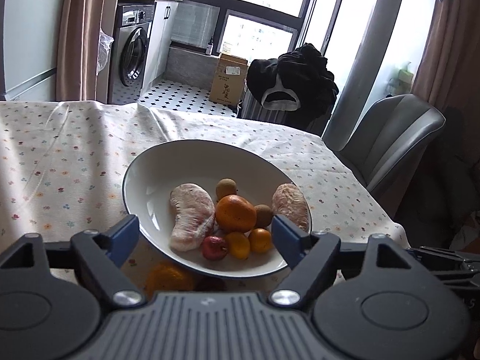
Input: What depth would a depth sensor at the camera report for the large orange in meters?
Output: 0.266 meters.
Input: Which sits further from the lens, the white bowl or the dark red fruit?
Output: The white bowl.
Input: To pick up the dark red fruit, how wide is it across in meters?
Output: 0.026 meters.
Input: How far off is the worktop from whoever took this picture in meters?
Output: 0.292 meters.
